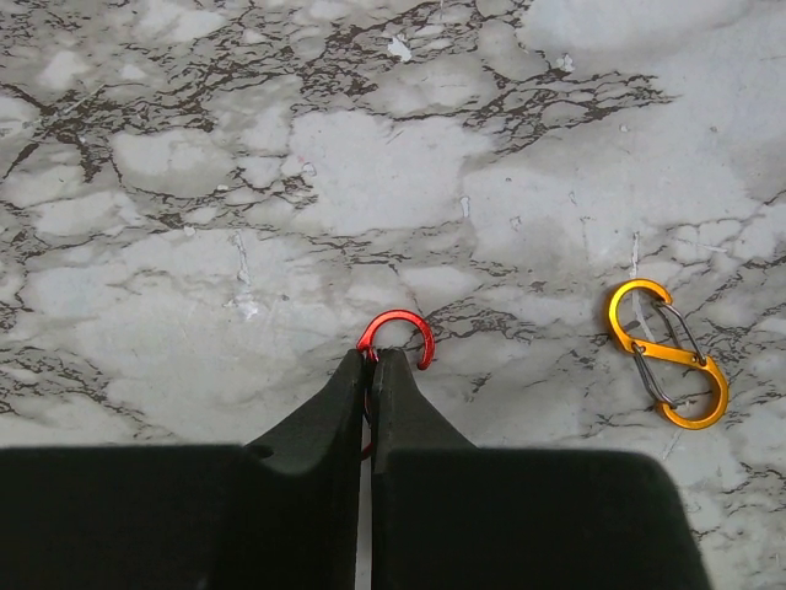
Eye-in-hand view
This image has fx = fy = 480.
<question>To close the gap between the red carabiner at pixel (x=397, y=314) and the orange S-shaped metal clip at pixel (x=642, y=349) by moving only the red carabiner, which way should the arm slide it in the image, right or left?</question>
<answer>right</answer>
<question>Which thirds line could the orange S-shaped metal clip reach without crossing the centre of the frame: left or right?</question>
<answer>right</answer>
